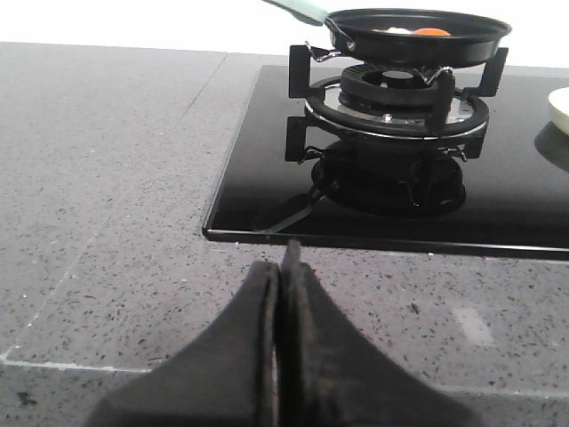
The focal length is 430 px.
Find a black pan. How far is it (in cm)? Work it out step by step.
Pixel: (360, 37)
Endpoints: (332, 35), (499, 41)
Size in the image = √((499 − 332)² + (41 − 35)²) = 167 px
Real size ≈ 13.4 cm
Depth = focal length × real size / size in the image = 430 × 13.4 / 167 = 34.5 cm
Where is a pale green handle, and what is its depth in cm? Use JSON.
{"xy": [305, 15], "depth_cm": 34.1}
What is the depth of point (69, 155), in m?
0.337
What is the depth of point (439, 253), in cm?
24.2
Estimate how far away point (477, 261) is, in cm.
23.7
